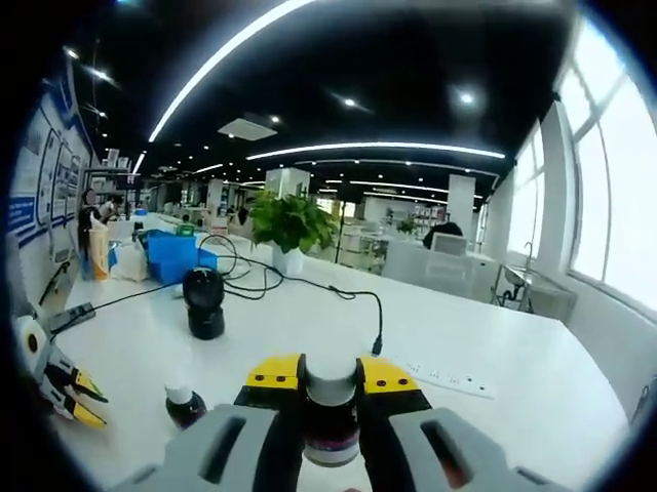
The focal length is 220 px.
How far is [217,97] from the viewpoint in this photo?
250.9 centimetres

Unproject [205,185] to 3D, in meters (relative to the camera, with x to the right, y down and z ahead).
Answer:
(-3.705, -1.890, 5.038)

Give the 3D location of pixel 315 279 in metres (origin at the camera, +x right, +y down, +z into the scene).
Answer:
(-0.089, 0.104, 0.835)

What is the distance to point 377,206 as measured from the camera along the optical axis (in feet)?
17.163

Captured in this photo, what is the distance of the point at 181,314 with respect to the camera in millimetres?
400

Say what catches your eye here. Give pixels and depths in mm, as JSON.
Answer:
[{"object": "medicine bottle", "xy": [331, 419], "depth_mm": 87}, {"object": "table", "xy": [308, 338], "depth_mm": 429}]

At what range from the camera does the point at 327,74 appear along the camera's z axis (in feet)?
6.901

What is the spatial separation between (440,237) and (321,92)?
2.577 metres

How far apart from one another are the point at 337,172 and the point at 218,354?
18.109ft

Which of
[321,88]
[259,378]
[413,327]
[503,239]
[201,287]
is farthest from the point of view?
[503,239]

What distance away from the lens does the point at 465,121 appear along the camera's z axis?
244.9 centimetres

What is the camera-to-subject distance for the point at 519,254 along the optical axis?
2419mm

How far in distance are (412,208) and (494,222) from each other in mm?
2109

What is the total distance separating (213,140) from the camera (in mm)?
4142

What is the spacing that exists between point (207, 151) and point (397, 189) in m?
5.118

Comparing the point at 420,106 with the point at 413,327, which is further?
the point at 420,106

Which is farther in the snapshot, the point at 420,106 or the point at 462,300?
the point at 420,106

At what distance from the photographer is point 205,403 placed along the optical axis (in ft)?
0.662
